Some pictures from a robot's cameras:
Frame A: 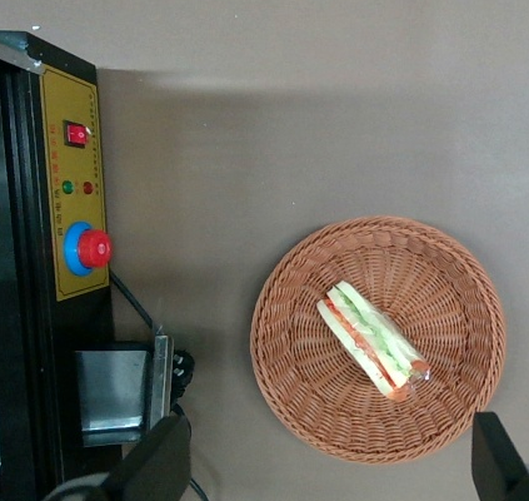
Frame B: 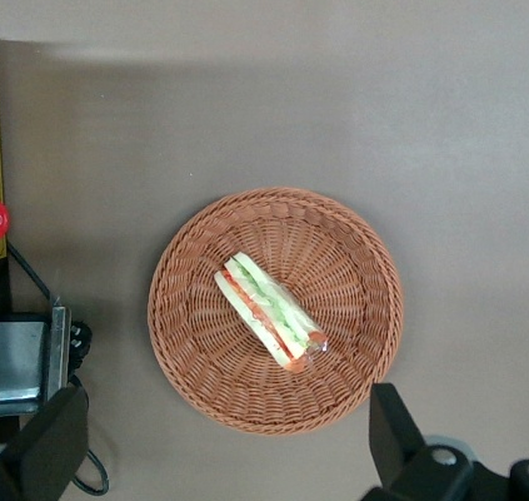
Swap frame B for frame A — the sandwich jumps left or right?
right
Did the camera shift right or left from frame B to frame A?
left
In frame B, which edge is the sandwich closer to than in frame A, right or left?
left
